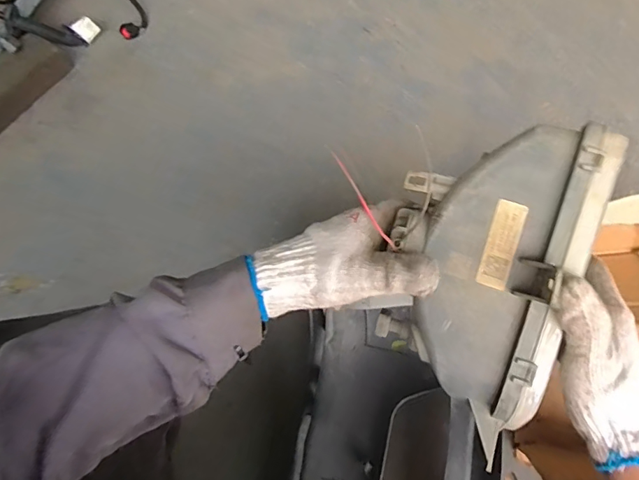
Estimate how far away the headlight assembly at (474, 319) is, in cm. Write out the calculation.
Opposite edges: (607, 128), (486, 469)
Real size ≈ 28.8 cm
Size in pixels = sqrt((607 - 486)^2 + (469 - 128)^2) = 362 px
Focal length ≈ 460 px
Depth = focal length * real size / size in pixels = 460 * 28.8 / 362 = 36.6 cm
